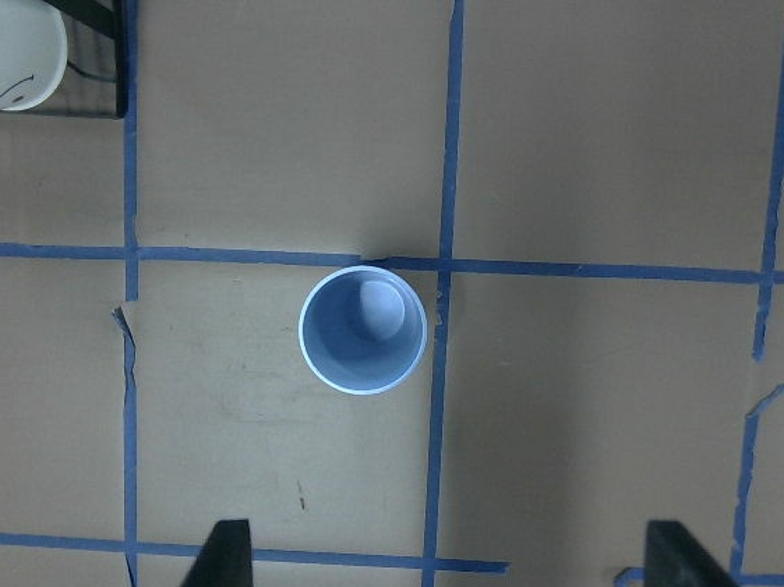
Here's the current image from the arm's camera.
Compared with the jaws, the cup near (363, 318) is off to the left.
The range from the camera to the cup near (363, 318) is 49.6 cm.
In the tool frame, the up-or-down offset from the tool line to the cup near (363, 318) is 0.8 cm up.
